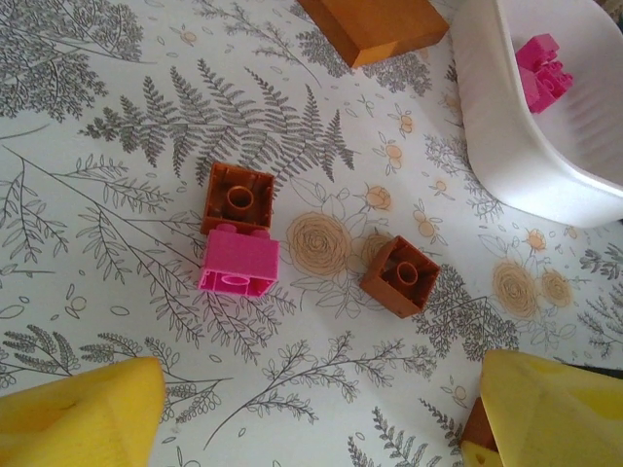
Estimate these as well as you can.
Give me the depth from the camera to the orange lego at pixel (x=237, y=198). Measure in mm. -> 193
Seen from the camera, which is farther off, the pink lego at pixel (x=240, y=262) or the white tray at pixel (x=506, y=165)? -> white tray
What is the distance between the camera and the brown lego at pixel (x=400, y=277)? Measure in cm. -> 20.0
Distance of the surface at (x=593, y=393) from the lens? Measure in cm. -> 7.0
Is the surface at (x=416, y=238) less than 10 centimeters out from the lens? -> No.
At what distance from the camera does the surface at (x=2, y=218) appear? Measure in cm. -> 16.4
